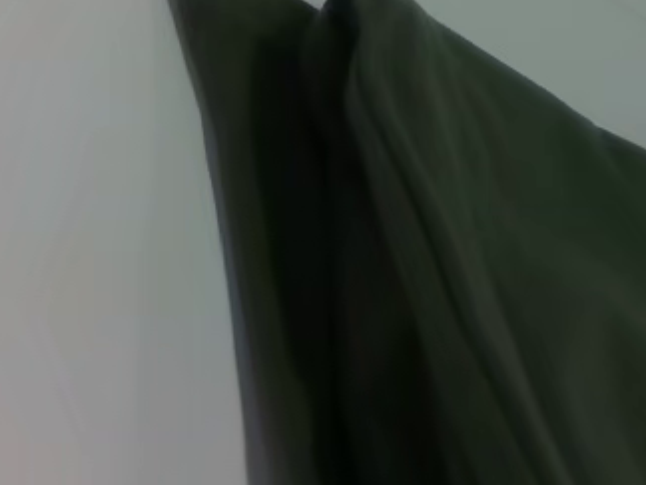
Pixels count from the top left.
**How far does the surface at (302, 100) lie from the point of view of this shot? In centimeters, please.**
27.4 centimeters

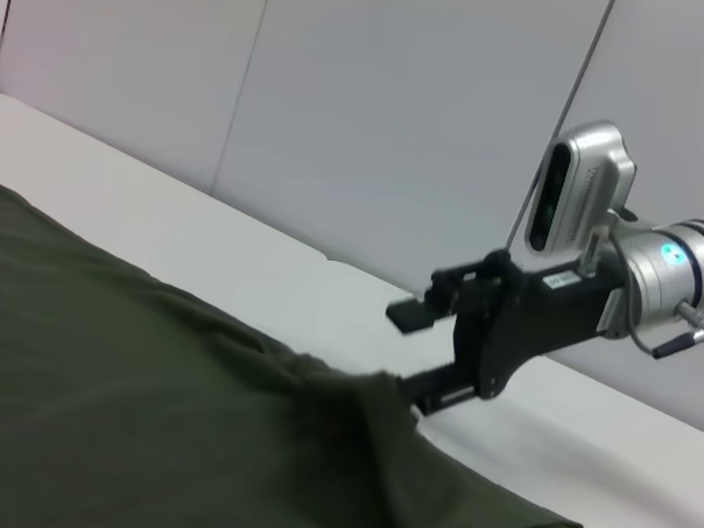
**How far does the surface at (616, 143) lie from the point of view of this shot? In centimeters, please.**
53.9 centimeters

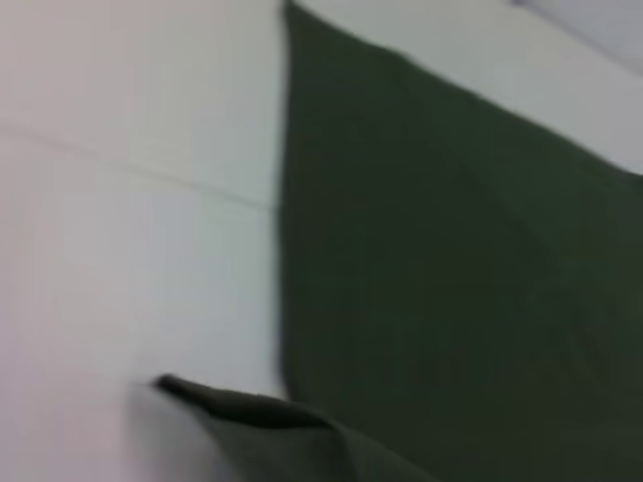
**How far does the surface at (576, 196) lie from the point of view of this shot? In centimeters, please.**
62.8 centimeters

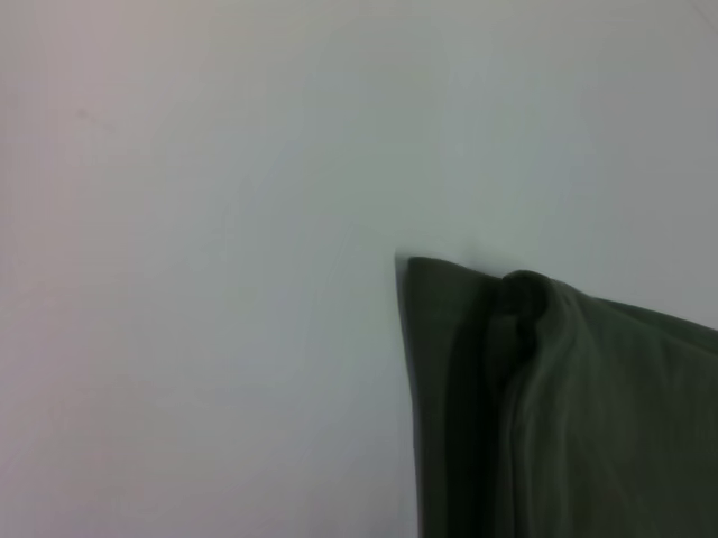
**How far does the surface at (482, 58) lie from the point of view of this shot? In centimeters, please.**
26.3 centimeters

